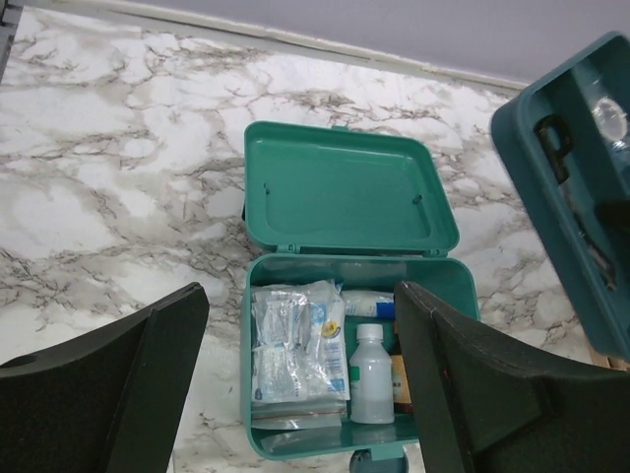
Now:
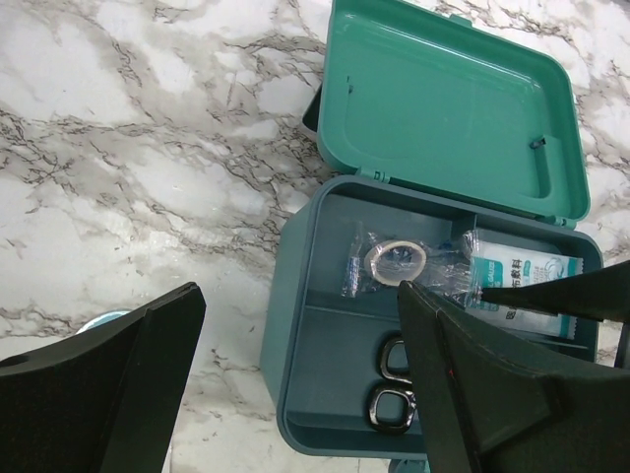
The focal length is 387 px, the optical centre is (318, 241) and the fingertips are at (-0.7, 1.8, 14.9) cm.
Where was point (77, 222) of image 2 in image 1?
[77, 330]
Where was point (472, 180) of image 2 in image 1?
[369, 237]
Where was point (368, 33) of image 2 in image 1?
[275, 149]
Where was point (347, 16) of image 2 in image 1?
[258, 141]
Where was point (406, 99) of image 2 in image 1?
[310, 188]
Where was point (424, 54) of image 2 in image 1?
[320, 155]
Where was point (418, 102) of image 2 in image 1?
[320, 189]
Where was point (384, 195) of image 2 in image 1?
[297, 261]
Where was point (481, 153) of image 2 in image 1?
[375, 215]
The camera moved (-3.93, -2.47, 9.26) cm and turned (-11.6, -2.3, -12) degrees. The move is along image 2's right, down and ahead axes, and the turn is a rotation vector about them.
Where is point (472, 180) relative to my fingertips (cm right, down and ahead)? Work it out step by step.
Same point in image 1: (369, 237)
Lens distortion: small
Corrected for the turn = (369, 237) rotated by (11.6, 2.3, 12) degrees = (394, 170)
Shift in x = 394 - 472 = -78 px
Pixels from centre = 394 - 318 = 76 px
Depth = (focal length * move right - pixels from centre * move ahead) / shift = (387 * (-3.93) - 76 * 9.26) / (-78) = (-1520.91 - 703.76) / (-78) = -2224.67 / (-78) = 28.5 cm
Right of the camera = (x - centre x) * depth / focal length = (472 - 318) * 28.5 / 387 = 11.3 cm
Down from the camera = (y - centre y) * depth / focal length = (180 - 241) * 28.5 / 387 = -4.5 cm
From the fingertips = (right, down, depth) - fingertips = (11.3, -4.5, 28.5) - (-0.7, 1.8, 14.9) = (12.0, -6.3, 13.6) cm
Would the fingertips close on that exact spot? no
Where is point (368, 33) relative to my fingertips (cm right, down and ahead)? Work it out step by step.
Same point in image 1: (275, 149)
Lens distortion: small
Corrected for the turn = (275, 149) rotated by (11.6, 2.3, 12) degrees = (318, 56)
Shift in x = 318 - 368 = -50 px
Pixels from centre = 318 - 318 = 0 px
Depth = (focal length * move right - pixels from centre * move ahead) / shift = (387 * (-3.93) - 0 * 9.26) / (-50) = (-1520.91 - 0) / (-50) = -1520.91 / (-50) = 30.4 cm
Right of the camera: about 4.0 cm
Down from the camera: about -16.5 cm
From the fingertips = (right, down, depth) - fingertips = (4.0, -16.5, 30.4) - (-0.7, 1.8, 14.9) = (4.7, -18.3, 15.5) cm
Would the fingertips close on that exact spot? no
